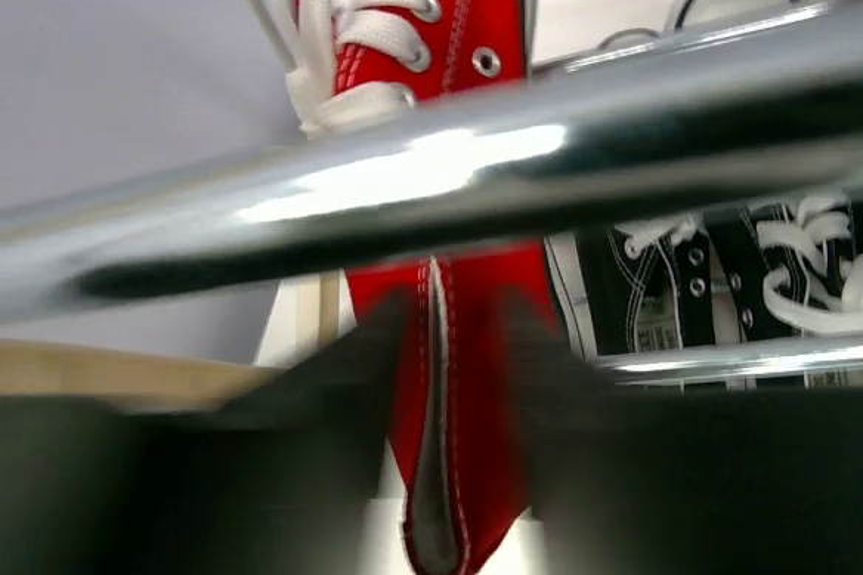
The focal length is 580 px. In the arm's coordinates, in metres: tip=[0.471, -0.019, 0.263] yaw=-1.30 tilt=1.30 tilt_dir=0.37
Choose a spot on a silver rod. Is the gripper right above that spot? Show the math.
Silver rod: pixel (284, 223)
Where the gripper would land: (454, 291)
Gap right in the picture ≈ 0.001 m
Gap up in the picture ≈ -0.011 m, after correcting for the viewing angle (in raw pixels, the point is above the landing spot)
Picture right, in the arm's axes = (cos(yaw), sin(yaw)) = (cos(-1.30), sin(-1.30)) = (0.267, -0.964)
Picture up, in the arm's axes = (-sin(yaw), cos(yaw)) = (0.964, 0.267)
Move = gap right · picture right + gap up · picture up = 0.001 · (0.267, -0.964) + (-0.011) · (0.964, 0.267) = (-0.010, -0.004) m
Target = tip + move = (0.471, -0.019) + (-0.010, -0.004) = (0.461, -0.023) m
Length of the move = √((-0.010)² + (-0.004)²) = 0.011 m
Lined up (within 0.02 m)? 0.011 < 0.02, so yes
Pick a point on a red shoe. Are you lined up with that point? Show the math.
Red shoe: pixel (438, 21)
Where the gripper would land: (454, 291)
Gap right in the picture ≈ 0.000 m
Gap up in the picture ≈ 0.075 m
Picture right, in the arm's axes = (cos(yaw), sin(yaw)) = (cos(-1.30), sin(-1.30)) = (0.267, -0.964)
Picture up, in the arm's axes = (-sin(yaw), cos(yaw)) = (0.964, 0.267)
Move = gap right · picture right + gap up · picture up = 0.000 · (0.267, -0.964) + 0.075 · (0.964, 0.267) = (0.072, 0.020) m
Target = tip + move = (0.471, -0.019) + (0.072, 0.020) = (0.543, 0.001) m
Length of the move = √(0.072² + 0.020²) = 0.075 m
Lined up (within 0.02 m)? 0.075 ≥ 0.02, so no
